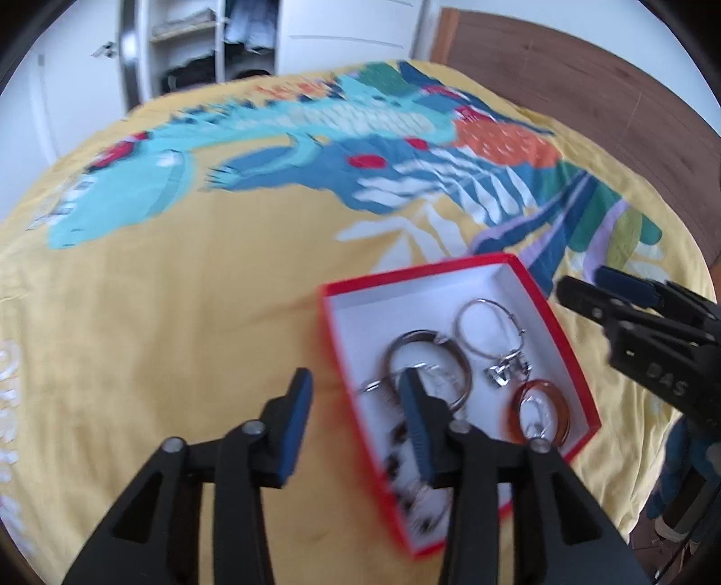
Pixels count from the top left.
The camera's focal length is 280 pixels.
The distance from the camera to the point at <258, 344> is 209 millimetres.
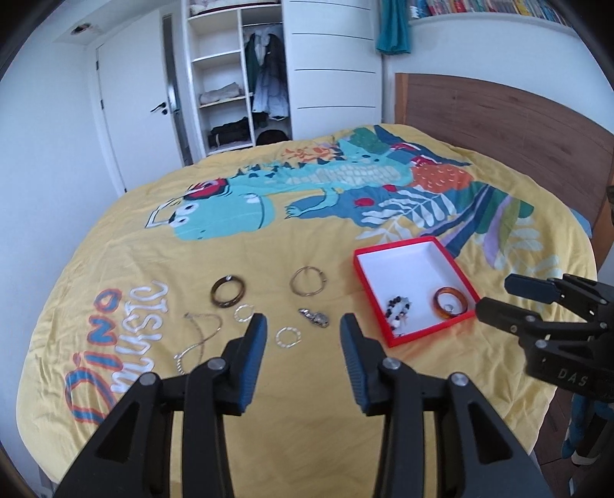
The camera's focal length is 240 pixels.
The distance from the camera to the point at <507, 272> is 403 millimetres.
